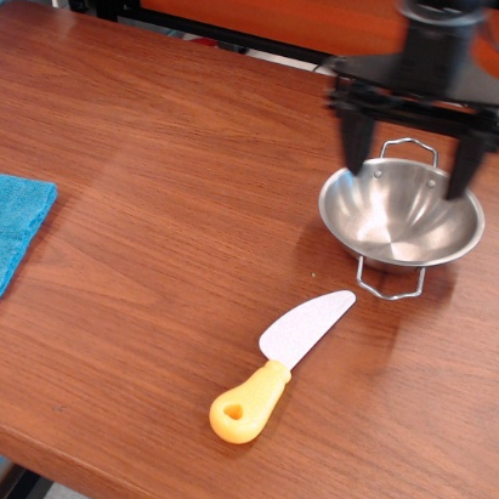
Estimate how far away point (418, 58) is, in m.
0.36
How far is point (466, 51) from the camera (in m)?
0.36
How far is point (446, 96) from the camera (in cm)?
36.3
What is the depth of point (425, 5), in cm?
33.7
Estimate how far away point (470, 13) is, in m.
0.33
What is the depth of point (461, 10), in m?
0.33
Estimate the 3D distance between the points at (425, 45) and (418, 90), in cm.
2.5
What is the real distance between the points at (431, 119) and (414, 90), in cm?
2.3
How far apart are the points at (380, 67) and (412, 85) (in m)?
0.02
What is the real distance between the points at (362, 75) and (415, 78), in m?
0.03
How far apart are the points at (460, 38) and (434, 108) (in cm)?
5.3
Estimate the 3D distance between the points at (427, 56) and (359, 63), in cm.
4.2
